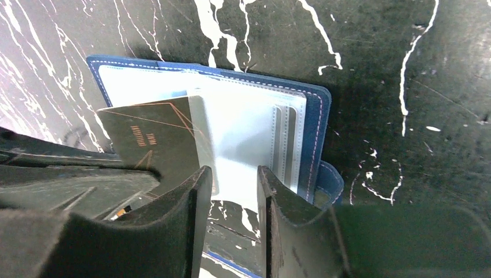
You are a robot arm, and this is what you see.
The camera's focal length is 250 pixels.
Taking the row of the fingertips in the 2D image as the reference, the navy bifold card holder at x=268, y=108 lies above it.
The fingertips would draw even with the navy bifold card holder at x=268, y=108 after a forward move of 0.4 inches.
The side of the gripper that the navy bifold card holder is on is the right.
